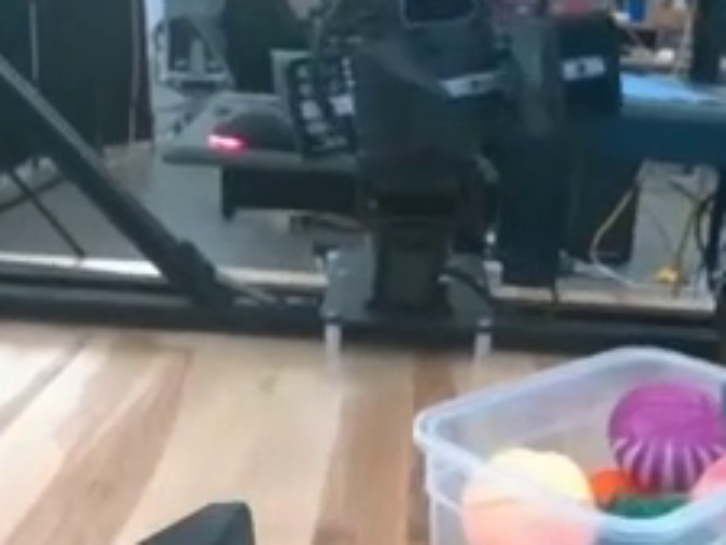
**The point at (492, 459): less than 300 mm from camera? Answer yes or no.**
no

**Compared to the point at (446, 120), how much farther from the lens is the point at (66, 291)? Answer in millimeters.**
235 mm

**Depth of the point at (179, 230) from the viewer? Answer in millimeters.**
765 mm

**distance from camera to the point at (137, 382)? Answer in millimeters.**
671 mm

**What is the depth value of the point at (398, 204)? Answer in millimeters.**
747 mm

**Distance between the point at (446, 120) and the point at (398, 204) please
Answer in millimeters.**
191 mm

